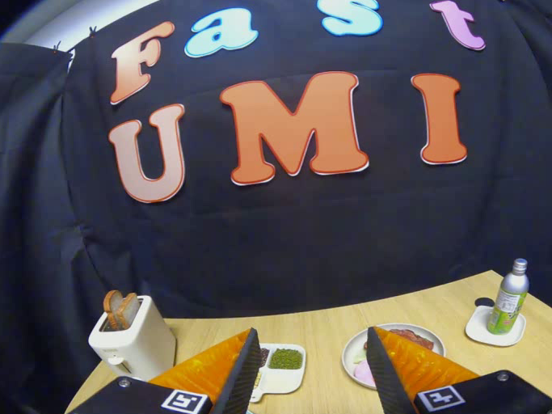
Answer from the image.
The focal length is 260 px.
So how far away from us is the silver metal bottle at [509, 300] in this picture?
It's about 32.2 centimetres away.
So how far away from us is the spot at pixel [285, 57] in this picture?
It's about 61.9 centimetres away.
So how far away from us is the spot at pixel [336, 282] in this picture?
It's about 76.3 centimetres away.
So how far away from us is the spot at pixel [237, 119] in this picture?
It's about 68.2 centimetres away.
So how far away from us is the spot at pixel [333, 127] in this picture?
It's about 65.1 centimetres away.
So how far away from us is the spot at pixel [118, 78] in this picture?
It's about 69.3 centimetres away.
